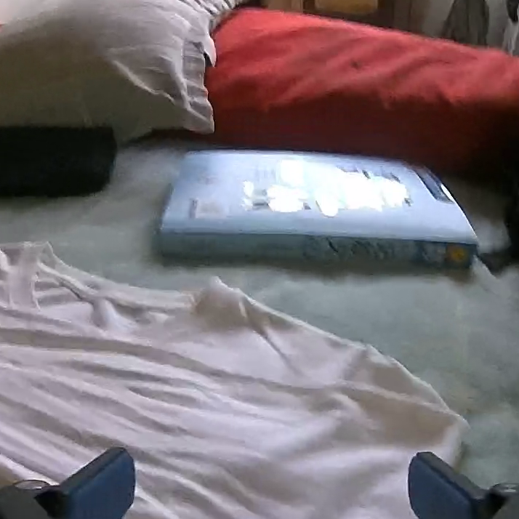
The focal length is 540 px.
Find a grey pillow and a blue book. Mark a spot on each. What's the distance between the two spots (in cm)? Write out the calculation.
Grey pillow: at (115, 52), depth ≈ 54.1 cm
Blue book: at (237, 203), depth ≈ 44.5 cm
Offset in the image plane ≈ 25.9 cm
Depth offset = 54.1 − 44.5 = 9.6 cm
Total distance = √(offset in the image plane² + depth offset²) = √(25.9² + 9.6²) = 27.6 cm
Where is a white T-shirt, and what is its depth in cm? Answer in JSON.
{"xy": [273, 436], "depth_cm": 24.4}
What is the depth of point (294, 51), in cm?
72.2
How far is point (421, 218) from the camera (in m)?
0.441
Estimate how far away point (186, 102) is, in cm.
52.5
